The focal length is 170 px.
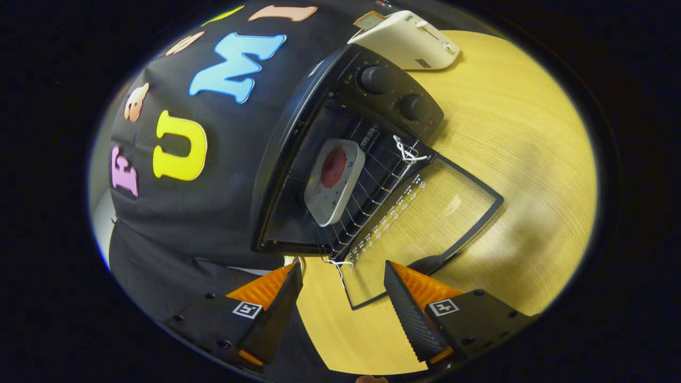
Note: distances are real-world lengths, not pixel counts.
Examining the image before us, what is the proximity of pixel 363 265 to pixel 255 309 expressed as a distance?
0.856 ft

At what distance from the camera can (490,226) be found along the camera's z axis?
0.145m

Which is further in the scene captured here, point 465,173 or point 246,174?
point 246,174

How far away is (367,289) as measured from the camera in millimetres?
269

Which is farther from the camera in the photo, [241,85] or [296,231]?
[241,85]

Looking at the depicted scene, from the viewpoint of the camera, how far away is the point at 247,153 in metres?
0.584

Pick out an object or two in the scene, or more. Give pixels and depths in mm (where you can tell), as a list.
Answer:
- black cloth wall [202,213]: 641 mm
- white square plate [332,183]: 289 mm
- white pop-up toaster [410,40]
- wire rack [372,186]
- black toaster oven [319,106]: 143 mm
- table [532,159]

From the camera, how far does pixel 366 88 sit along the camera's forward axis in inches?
5.45

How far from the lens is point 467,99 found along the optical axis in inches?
7.14

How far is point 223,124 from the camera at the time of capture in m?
0.482

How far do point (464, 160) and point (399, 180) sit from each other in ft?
0.328

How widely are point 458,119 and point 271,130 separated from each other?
0.597m

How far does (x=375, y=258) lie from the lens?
0.911 feet

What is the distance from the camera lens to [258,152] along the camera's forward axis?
1.959 ft

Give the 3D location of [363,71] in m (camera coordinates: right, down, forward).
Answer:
(0.018, -0.142, 0.125)

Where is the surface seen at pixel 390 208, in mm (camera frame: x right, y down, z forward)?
(74, 18, 280)

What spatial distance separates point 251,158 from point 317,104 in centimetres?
57.6

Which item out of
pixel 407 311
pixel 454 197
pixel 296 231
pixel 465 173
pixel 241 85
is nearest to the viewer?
pixel 407 311
